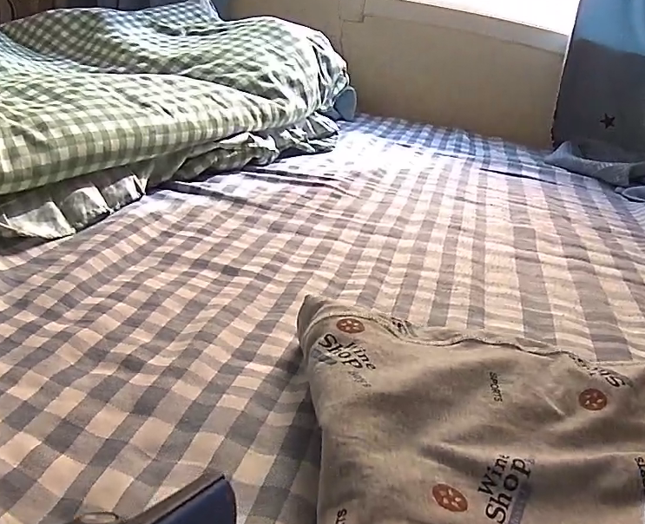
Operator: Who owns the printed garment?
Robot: The photo can't show who owns it.
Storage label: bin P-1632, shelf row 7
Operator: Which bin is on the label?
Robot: P-1632
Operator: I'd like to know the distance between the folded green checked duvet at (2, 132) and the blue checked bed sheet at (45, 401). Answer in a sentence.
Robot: The actual distance between the folded green checked duvet at (2, 132) and the blue checked bed sheet at (45, 401) is close to 0.315 metres.
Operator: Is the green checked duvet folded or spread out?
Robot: It is folded up on one side of the bed.
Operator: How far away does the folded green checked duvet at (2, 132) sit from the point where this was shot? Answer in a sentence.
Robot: The folded green checked duvet at (2, 132) is at a depth of 0.542 metres.
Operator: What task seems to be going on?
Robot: Folding clothing on a bed
